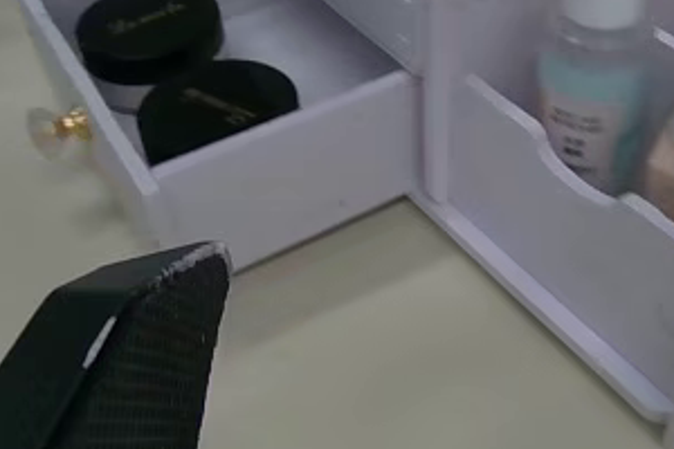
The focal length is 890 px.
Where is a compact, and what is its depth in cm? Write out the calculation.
Location: (219, 99)
Edge pixels: (141, 129), (283, 75)
Size in the image = √((283 - 141)² + (129 - 75)²) = 152 px
Actual size ≈ 4.9 cm
Depth = focal length × actual size / size in the image = 890 × 4.9 / 152 = 28.7 cm
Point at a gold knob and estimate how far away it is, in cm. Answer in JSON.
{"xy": [50, 129], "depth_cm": 31.2}
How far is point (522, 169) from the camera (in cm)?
25.8
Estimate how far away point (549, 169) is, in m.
0.247
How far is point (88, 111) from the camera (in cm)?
27.5
